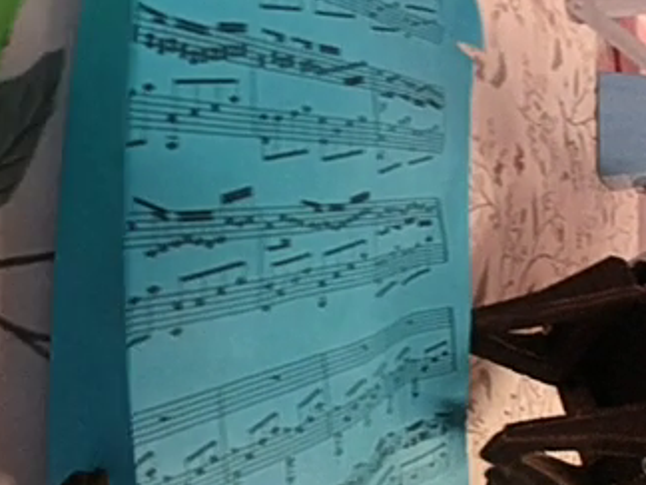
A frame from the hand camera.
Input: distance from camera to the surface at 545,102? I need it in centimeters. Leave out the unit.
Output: 38.3
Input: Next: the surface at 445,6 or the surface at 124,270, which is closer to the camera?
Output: surface at 124,270
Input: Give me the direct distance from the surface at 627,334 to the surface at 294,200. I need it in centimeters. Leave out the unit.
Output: 18.2
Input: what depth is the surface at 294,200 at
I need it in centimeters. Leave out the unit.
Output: 16.8
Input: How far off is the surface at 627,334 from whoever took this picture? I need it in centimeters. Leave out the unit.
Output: 27.4
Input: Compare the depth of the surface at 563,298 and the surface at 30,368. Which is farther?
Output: surface at 563,298
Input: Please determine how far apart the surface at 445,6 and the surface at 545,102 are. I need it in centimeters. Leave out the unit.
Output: 16.3
